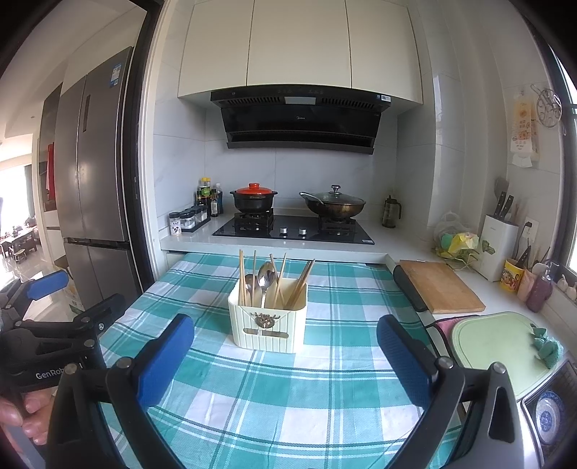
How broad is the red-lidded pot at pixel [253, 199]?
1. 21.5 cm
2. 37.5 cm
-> 1.
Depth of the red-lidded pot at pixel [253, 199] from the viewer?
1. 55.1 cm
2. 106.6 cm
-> 2.
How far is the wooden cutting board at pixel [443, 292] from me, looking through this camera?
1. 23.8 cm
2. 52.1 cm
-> 2.
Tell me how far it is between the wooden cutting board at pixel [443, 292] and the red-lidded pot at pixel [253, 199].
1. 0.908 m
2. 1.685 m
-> 1.
